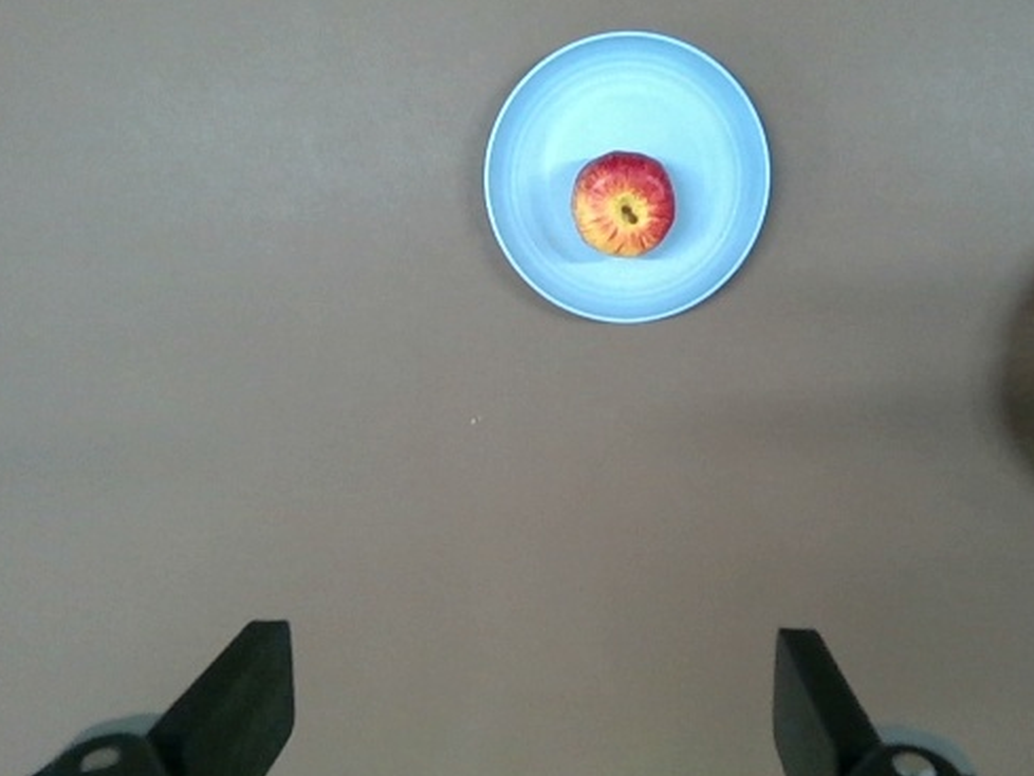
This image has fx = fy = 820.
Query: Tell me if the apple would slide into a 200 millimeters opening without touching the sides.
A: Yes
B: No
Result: A
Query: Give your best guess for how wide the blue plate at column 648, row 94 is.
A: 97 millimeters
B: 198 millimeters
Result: B
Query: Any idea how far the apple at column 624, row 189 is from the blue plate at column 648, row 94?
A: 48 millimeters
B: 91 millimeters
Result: B
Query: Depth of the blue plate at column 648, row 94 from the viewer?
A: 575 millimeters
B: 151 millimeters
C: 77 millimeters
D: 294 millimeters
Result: A
